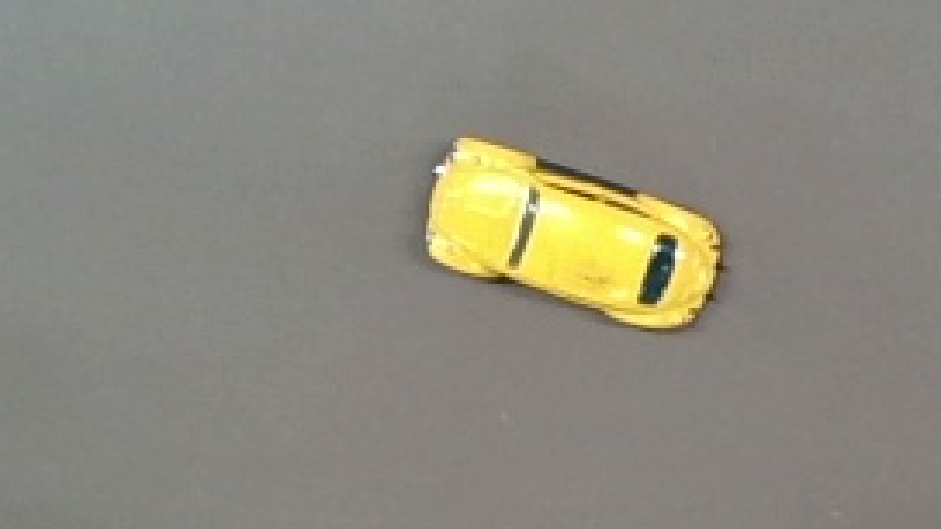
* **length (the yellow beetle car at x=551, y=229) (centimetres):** 10.6
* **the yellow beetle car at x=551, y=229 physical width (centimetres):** 4.4
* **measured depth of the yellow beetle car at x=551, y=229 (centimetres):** 47.3
